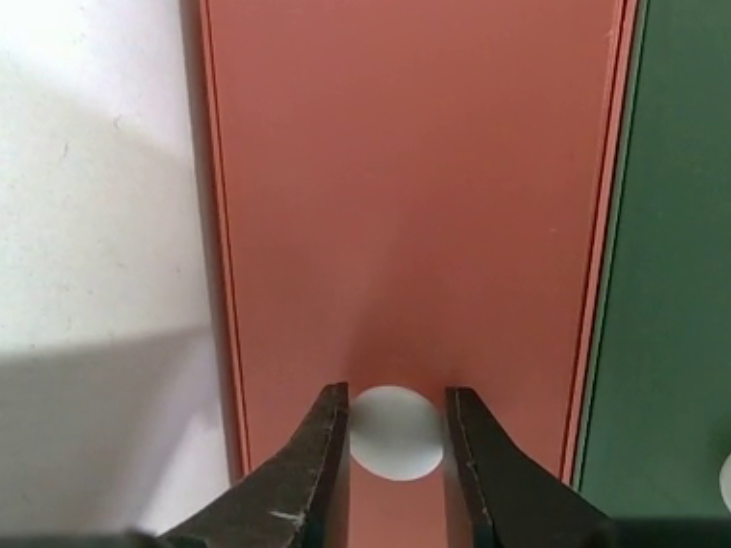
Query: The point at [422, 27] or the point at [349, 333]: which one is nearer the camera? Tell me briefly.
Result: That's the point at [422, 27].
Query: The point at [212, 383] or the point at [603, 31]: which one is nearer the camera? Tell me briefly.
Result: That's the point at [603, 31].
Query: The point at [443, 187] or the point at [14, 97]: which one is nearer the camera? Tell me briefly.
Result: That's the point at [14, 97].
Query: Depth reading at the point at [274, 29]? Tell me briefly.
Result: Looks like 12.4 centimeters.
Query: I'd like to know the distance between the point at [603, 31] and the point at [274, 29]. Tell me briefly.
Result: Roughly 5.2 centimeters in a straight line.
